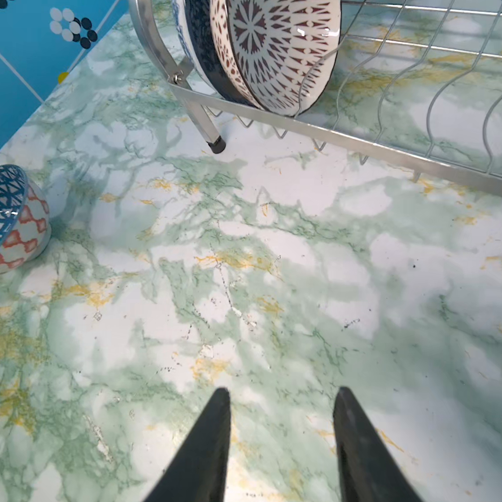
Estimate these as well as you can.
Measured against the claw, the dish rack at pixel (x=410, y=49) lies right.
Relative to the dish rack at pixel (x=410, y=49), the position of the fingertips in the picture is lower.
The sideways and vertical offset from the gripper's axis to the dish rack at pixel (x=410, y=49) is 13 cm to the right and 11 cm up.
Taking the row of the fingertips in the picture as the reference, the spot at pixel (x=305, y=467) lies below it.
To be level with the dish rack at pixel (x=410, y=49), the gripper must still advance 28 cm.
